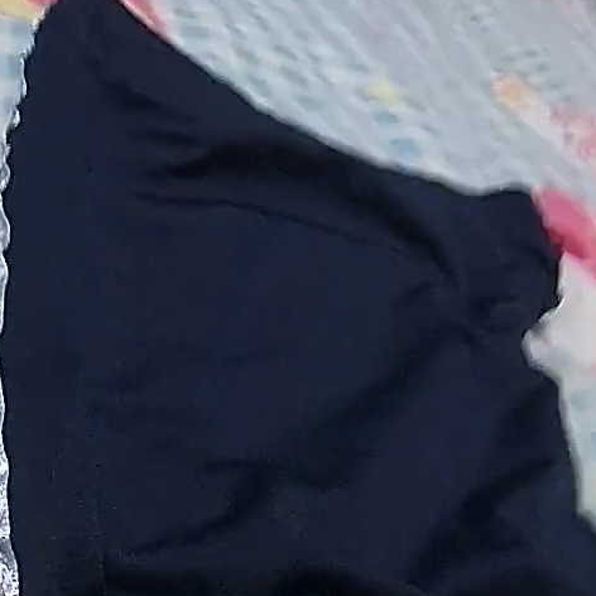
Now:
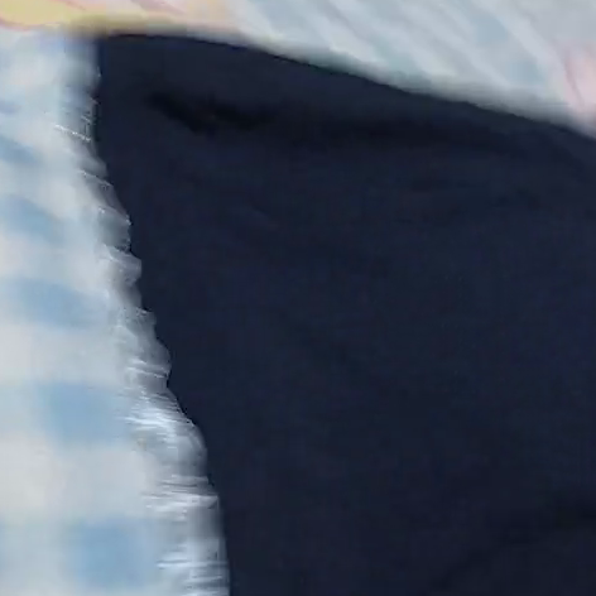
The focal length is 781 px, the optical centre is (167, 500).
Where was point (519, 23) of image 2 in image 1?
[435, 152]
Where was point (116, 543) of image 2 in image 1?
out of view
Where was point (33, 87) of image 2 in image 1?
out of view
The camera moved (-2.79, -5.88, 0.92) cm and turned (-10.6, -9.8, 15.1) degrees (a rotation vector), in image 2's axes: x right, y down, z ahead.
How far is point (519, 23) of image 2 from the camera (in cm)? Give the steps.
Match in image 1: (435, 152)
Lens distortion: too large to triangulate
Depth ≈ 28.6 cm
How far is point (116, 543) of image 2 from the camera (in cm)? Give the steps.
Match in image 1: out of view, so can't triangulate
Depth ≈ 13.9 cm
